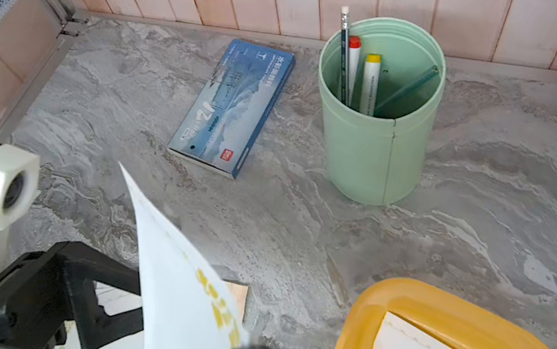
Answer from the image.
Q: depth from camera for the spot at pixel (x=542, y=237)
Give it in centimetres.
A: 43.7 centimetres
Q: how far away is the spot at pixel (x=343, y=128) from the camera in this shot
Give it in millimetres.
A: 381 millimetres
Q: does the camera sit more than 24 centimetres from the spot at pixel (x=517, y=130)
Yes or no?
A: Yes
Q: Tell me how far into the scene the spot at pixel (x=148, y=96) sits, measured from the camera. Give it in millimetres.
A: 614 millimetres
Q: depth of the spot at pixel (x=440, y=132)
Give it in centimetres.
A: 50.6 centimetres
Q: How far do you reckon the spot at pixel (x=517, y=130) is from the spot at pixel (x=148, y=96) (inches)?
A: 19.2 inches
